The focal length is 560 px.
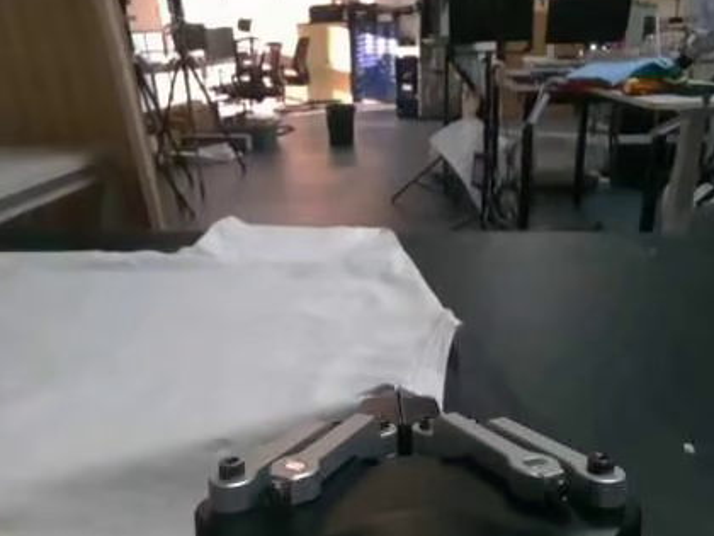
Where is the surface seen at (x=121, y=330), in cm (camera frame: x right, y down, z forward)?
(-15.3, 4.1, 36.5)

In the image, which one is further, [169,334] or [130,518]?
[169,334]

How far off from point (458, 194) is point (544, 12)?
1.44 metres

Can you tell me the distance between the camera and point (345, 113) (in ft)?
17.34

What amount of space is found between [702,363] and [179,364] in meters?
0.32

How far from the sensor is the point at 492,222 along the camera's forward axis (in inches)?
94.99

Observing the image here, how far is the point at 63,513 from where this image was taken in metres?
0.24

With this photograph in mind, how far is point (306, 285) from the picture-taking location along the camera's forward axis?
0.41 m

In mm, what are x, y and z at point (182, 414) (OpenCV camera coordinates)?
(-88, 74, 283)

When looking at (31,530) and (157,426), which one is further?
(157,426)

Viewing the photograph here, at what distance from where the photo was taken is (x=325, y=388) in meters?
0.29

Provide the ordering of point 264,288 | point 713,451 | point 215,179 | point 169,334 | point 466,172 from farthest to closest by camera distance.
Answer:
1. point 215,179
2. point 466,172
3. point 264,288
4. point 169,334
5. point 713,451

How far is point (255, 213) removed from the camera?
3.43 metres

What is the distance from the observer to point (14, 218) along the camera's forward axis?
97.6cm

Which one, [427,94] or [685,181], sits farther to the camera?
[427,94]

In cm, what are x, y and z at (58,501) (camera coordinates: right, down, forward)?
(-12.9, 10.1, 24.2)

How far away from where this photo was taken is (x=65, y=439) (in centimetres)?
27.0

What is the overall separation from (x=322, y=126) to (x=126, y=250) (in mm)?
5662

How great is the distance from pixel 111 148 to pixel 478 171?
7.774 ft

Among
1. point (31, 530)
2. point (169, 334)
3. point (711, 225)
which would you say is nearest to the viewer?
point (31, 530)

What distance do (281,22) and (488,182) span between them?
4672 mm

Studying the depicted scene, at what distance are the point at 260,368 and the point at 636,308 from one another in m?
0.28

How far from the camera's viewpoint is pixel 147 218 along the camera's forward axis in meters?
1.17
